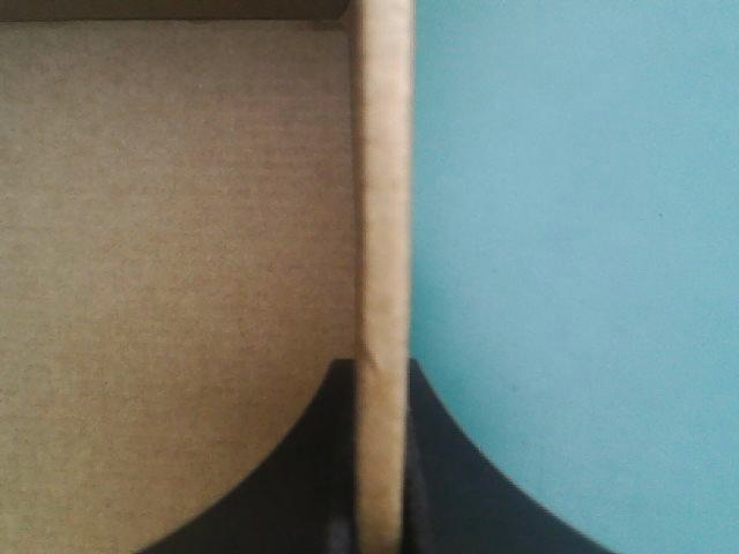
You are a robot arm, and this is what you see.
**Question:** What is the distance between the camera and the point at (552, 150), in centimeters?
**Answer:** 30.4 centimeters.

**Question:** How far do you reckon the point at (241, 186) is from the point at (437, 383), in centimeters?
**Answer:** 17.9 centimeters.

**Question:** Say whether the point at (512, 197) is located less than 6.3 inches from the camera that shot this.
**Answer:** No.

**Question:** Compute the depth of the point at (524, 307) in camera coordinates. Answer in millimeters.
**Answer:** 295 millimeters.

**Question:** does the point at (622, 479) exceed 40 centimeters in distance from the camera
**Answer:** No.

